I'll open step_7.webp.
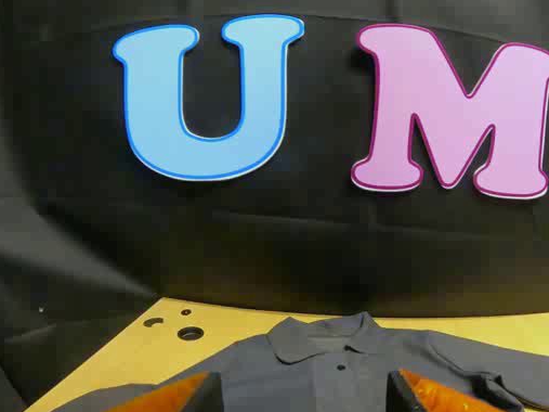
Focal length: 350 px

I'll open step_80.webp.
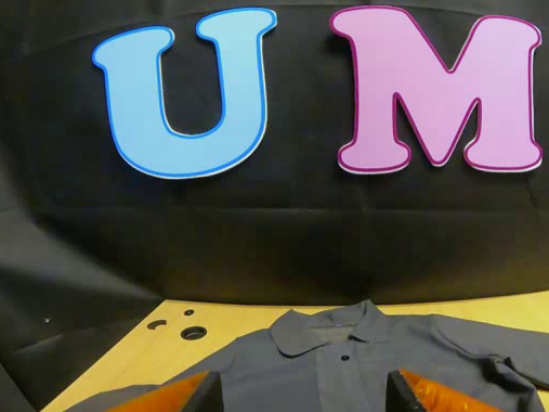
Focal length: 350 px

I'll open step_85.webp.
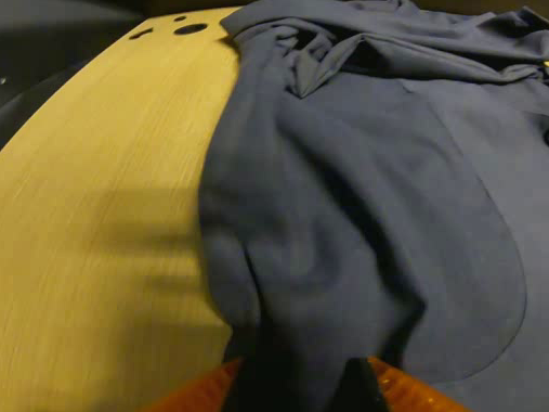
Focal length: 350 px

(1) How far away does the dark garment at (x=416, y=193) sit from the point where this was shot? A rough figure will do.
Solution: ~180 mm
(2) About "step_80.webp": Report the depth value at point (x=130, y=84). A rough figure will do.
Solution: ~548 mm
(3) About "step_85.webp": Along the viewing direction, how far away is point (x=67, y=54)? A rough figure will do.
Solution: ~555 mm
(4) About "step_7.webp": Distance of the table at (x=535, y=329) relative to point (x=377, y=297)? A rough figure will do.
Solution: ~346 mm
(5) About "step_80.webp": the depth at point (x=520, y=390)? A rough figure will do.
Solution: ~305 mm
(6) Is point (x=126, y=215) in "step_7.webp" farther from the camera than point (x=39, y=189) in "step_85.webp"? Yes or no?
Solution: yes
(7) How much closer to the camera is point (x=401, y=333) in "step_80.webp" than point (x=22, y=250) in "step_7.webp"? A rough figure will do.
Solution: 114 mm
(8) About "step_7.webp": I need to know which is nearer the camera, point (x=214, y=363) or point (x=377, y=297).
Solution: point (x=214, y=363)
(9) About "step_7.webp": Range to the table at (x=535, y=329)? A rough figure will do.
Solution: ~501 mm
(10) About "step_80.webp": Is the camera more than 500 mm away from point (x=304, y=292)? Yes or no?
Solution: yes
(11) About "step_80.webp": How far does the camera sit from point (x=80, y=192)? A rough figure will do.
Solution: ~652 mm
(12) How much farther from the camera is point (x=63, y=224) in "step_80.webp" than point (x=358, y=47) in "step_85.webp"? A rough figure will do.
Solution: 428 mm
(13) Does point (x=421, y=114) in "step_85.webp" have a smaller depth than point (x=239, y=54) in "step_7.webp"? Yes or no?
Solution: yes
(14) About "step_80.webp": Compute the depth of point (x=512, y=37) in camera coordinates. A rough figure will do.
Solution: ~400 mm
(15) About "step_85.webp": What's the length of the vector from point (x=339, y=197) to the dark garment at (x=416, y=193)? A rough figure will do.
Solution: ~43 mm
